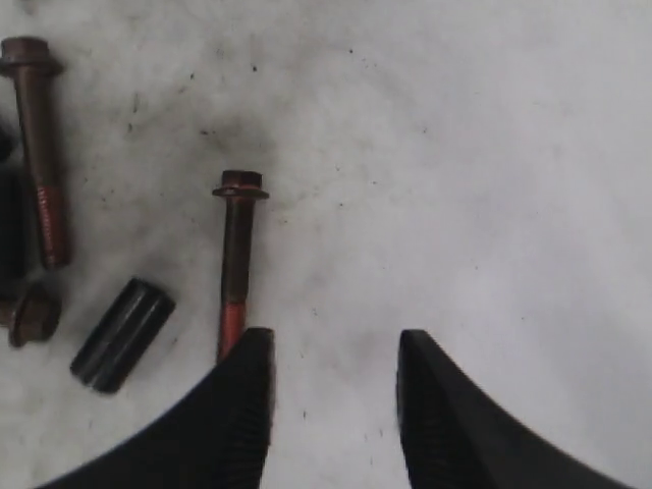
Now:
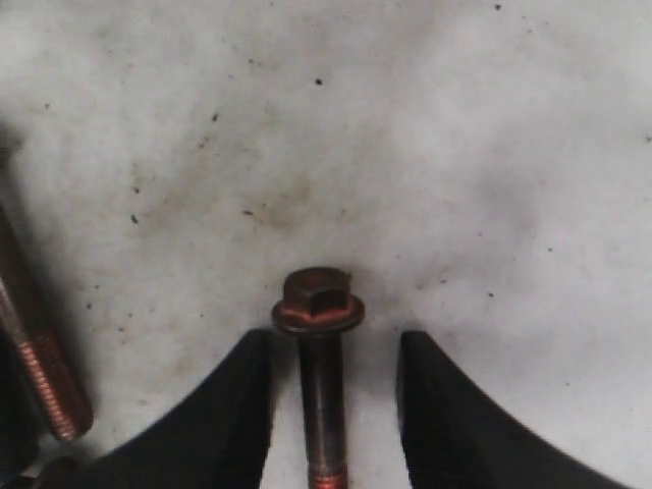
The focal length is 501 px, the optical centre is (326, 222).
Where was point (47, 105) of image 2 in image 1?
[89, 50]
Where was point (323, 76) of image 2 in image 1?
[257, 66]
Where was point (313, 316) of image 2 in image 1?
[240, 185]
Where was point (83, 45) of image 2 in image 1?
[119, 23]
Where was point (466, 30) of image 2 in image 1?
[335, 59]
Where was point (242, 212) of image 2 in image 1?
[200, 132]
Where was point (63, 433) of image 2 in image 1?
[49, 258]
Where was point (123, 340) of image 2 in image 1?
[104, 208]
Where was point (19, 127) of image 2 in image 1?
[67, 60]
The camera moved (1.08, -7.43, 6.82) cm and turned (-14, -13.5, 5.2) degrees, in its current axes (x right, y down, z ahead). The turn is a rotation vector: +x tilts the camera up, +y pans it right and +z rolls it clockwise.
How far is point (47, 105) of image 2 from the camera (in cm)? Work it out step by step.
Match in image 1: (89, 50)
Lens distortion: small
With the camera's turn undone = (89, 50) rotated by (14, 13.5, -5.2) degrees = (183, -61)
Parallax in y = -61 − 105 = -166 px
Pixels from centre = -61 − 222 = -283 px
Depth = (focal length × move down − pixels from centre × move ahead) ÷ parallax = (501 × (-7.43) − (-283) × 6.82) ÷ (-166) = (-3722.43 − (-1930.06)) ÷ (-166) = -1792.37 ÷ (-166) = 10.8 cm
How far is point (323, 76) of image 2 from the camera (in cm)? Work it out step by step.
Match in image 1: (257, 66)
Lens distortion: small
With the camera's turn undone = (257, 66) rotated by (14, 13.5, -5.2) degrees = (354, -78)
Parallax in y = -78 − 76 = -154 px
Pixels from centre = -78 − 222 = -300 px
Depth = (focal length × move down − pixels from centre × move ahead) ÷ parallax = (501 × (-7.43) − (-300) × 6.82) ÷ (-154) = (-3722.43 − (-2046)) ÷ (-154) = -1676.43 ÷ (-154) = 10.9 cm
